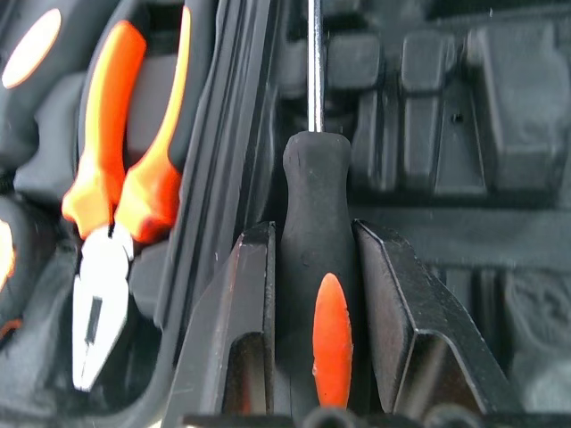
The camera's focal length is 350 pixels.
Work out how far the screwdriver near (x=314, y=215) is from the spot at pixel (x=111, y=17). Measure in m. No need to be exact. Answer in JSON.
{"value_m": 0.13}
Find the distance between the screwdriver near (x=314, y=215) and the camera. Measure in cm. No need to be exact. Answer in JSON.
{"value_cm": 8}
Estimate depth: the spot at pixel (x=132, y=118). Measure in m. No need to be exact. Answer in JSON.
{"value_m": 0.13}
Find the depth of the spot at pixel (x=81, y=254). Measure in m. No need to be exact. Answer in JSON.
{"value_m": 0.12}
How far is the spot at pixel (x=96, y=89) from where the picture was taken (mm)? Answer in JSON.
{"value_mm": 126}
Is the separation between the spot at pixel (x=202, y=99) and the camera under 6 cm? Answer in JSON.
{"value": false}
